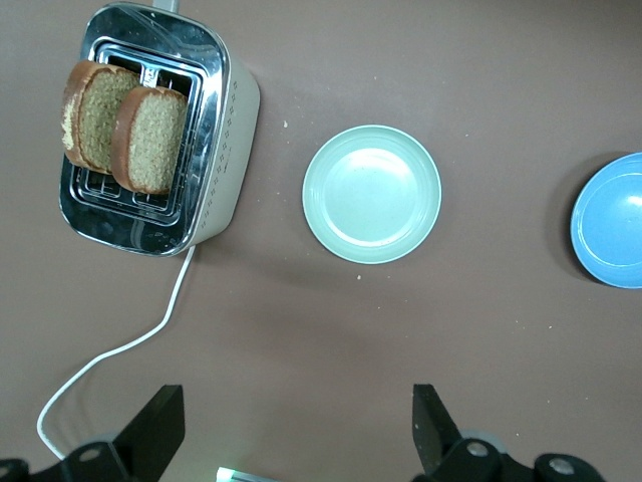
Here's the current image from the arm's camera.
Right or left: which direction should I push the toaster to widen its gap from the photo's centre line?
left
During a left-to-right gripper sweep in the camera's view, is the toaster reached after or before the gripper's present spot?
before
